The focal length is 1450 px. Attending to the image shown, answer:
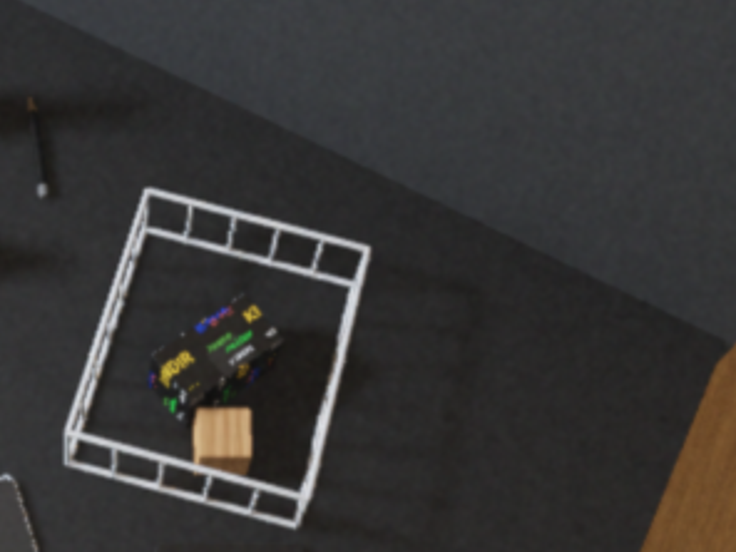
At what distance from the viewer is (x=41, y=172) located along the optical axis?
1.56 m

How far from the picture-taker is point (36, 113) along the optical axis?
1598mm

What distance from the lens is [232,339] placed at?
144.1 centimetres

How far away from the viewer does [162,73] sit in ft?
5.47

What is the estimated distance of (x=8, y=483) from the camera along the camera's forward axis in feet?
4.55

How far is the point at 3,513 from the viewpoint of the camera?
1.37m
